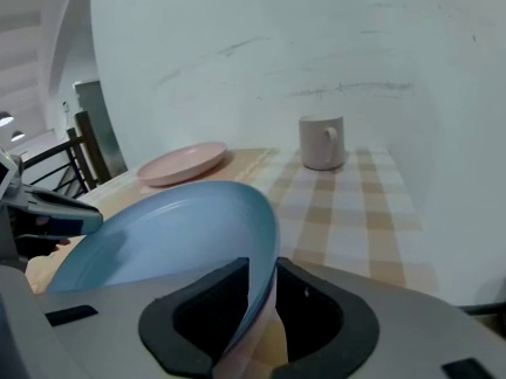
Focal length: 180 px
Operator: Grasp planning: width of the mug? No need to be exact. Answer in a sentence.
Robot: It measures about 0.08 m.
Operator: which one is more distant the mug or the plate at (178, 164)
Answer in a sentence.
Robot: The plate sits farther back.
